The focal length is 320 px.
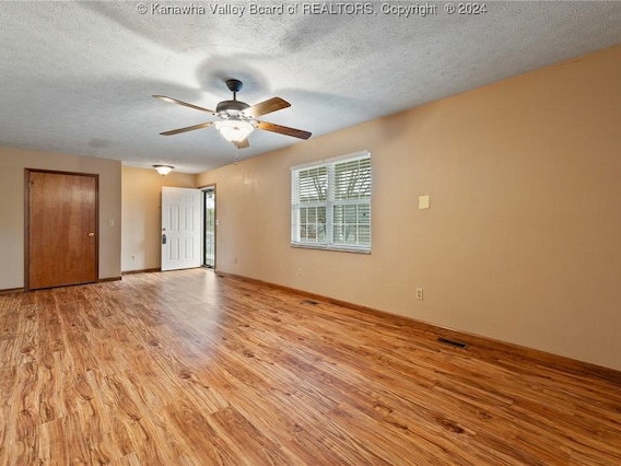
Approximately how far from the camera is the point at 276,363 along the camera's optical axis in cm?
263

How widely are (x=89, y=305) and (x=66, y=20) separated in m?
3.75

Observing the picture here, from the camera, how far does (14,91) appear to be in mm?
3051

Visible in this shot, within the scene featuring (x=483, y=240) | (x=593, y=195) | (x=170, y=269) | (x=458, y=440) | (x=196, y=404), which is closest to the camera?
(x=458, y=440)

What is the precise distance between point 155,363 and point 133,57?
2406 mm

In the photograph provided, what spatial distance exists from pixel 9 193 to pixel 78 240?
1212 mm

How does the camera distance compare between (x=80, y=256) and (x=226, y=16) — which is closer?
(x=226, y=16)

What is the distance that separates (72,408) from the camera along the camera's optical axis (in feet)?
6.51

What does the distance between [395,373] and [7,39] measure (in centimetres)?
365

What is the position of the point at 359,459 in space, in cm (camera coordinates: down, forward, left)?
(111, 157, -24)

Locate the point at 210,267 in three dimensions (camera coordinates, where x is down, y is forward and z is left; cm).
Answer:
(86, 796, 249)

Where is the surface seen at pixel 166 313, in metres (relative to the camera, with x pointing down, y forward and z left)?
(1.02, 4.06, 1.83)

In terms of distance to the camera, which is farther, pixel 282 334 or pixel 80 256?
pixel 80 256

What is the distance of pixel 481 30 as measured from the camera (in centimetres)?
209

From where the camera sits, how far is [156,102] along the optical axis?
331 cm

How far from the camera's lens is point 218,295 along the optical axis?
5033 mm

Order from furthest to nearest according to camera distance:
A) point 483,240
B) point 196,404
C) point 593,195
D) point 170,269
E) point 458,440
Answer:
point 170,269 → point 483,240 → point 593,195 → point 196,404 → point 458,440

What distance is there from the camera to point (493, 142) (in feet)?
9.67

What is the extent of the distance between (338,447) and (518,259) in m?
2.24

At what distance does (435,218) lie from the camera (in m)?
3.38

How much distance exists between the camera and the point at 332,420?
1.88m

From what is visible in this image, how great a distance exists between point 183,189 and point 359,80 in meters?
5.96

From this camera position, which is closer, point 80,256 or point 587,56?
point 587,56
